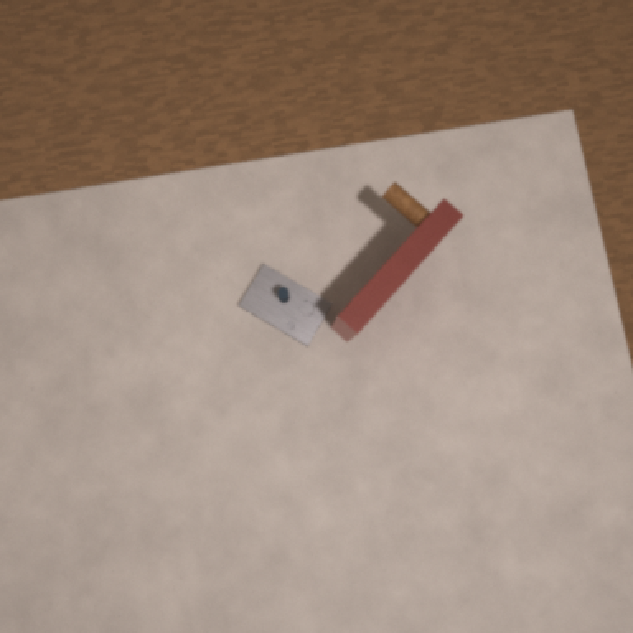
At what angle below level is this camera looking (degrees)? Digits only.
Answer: 83
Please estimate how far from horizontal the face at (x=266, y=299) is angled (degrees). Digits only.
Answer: 0
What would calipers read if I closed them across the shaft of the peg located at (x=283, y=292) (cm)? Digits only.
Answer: 1.3
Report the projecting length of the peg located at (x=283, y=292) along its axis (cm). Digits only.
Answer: 3.5
